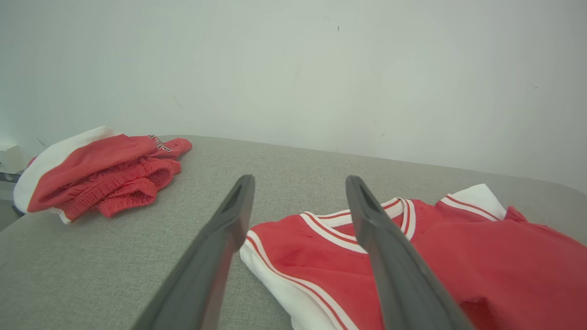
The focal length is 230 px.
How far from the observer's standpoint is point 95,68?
1.921ft

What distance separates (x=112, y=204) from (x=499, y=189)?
2.044ft

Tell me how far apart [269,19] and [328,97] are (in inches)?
9.25

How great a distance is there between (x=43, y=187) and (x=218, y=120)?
1.527 ft

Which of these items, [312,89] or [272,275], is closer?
[272,275]

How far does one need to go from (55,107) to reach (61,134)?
0.08 metres

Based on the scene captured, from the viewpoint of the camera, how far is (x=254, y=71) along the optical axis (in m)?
0.59

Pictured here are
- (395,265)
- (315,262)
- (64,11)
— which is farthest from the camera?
(64,11)

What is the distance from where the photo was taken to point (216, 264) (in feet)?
0.22

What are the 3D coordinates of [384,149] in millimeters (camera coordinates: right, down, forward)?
(269, -45, 675)

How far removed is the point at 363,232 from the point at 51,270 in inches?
11.09

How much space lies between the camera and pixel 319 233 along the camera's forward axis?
0.24 m

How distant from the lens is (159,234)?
0.24 m

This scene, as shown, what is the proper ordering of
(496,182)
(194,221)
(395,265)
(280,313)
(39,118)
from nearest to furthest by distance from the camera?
1. (395,265)
2. (280,313)
3. (194,221)
4. (496,182)
5. (39,118)

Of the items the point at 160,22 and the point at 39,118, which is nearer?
the point at 160,22

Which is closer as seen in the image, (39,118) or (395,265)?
(395,265)

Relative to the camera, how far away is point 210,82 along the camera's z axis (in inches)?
23.68

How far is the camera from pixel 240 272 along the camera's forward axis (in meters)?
0.21

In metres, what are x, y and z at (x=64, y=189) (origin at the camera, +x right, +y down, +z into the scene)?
(-0.233, 0.025, 0.217)

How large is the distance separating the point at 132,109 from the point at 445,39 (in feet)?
2.78

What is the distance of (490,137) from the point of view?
654mm

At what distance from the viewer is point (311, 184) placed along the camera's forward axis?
1.127ft

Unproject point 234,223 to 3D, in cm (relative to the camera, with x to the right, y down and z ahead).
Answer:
(-2.1, 2.1, 8.1)
